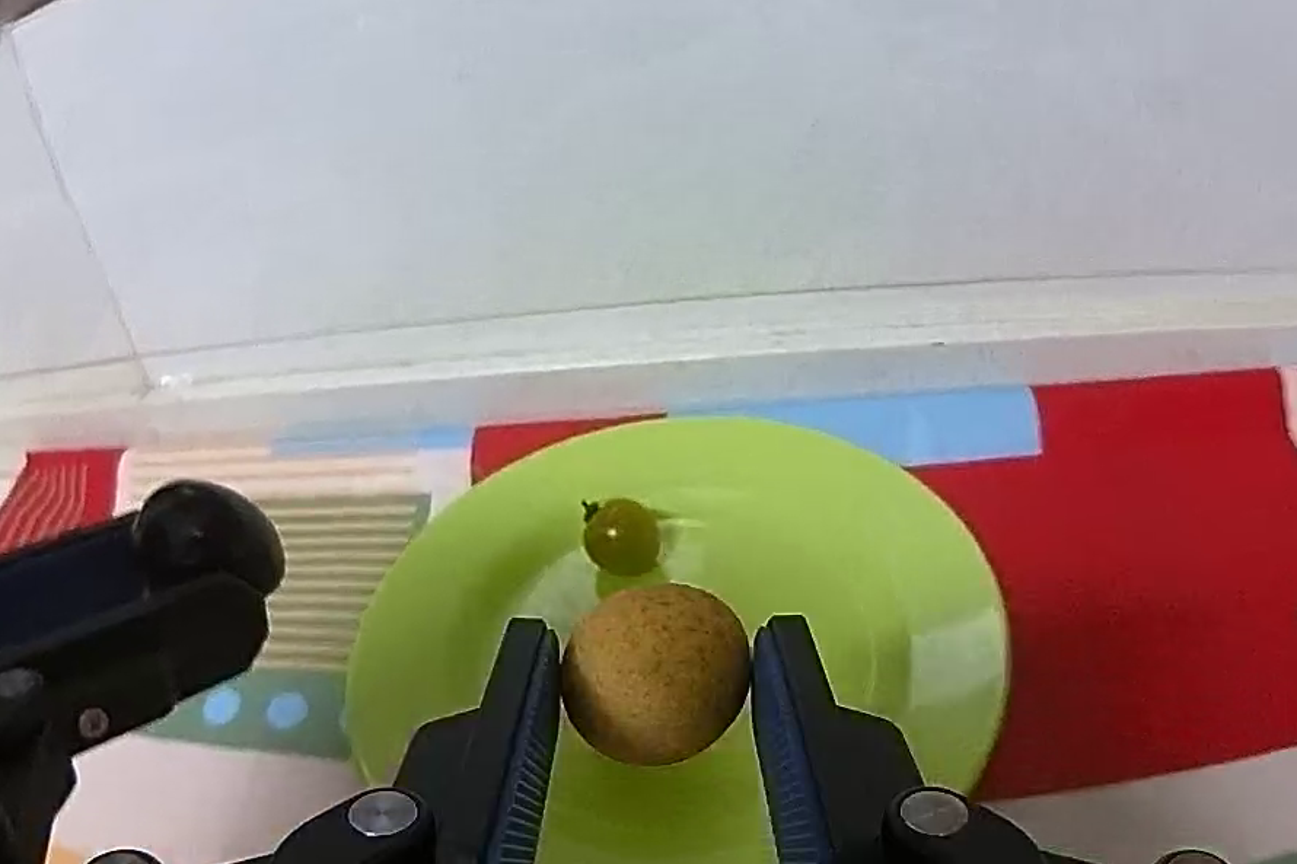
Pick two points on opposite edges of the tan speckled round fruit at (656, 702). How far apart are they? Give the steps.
True span ≈ 2.4 cm
Edges: (656, 583), (656, 767)
Apparent span = 767 - 583 = 184 px
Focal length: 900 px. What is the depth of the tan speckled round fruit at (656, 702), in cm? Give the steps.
Distance = focal length · true span / apparent span = 900 · 2.4 / 184 = 11.7 cm
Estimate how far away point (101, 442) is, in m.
0.42
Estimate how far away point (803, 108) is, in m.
0.31
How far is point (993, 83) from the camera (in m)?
0.30
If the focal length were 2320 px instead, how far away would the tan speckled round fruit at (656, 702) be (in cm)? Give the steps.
Distance = focal length · true span / apparent span = 2320 · 2.4 / 184 = 30.3 cm
